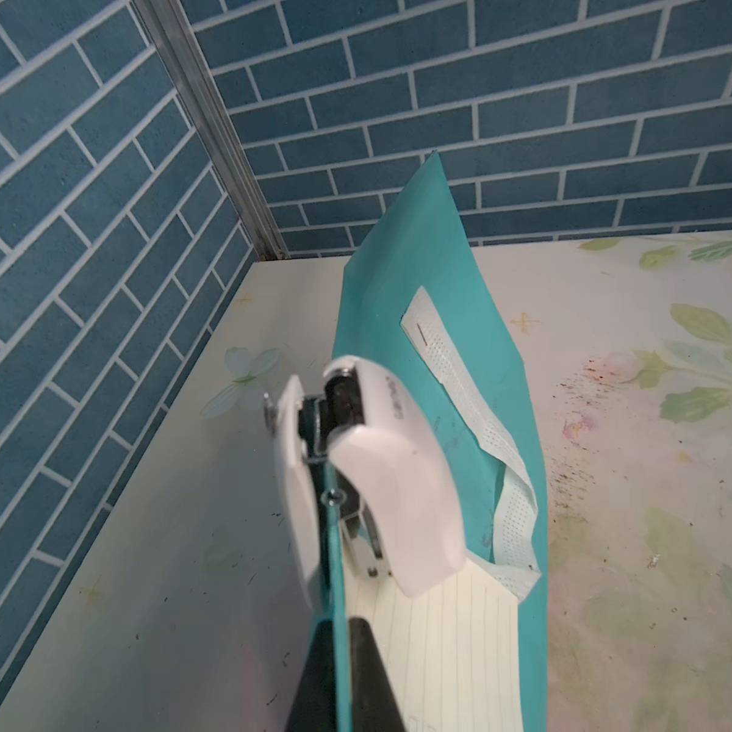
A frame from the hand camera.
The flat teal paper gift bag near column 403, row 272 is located 13.4 centimeters from the end effector's fingertips.
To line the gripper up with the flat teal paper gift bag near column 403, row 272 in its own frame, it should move 2.7 centimeters to the right and 5.1 centimeters up.
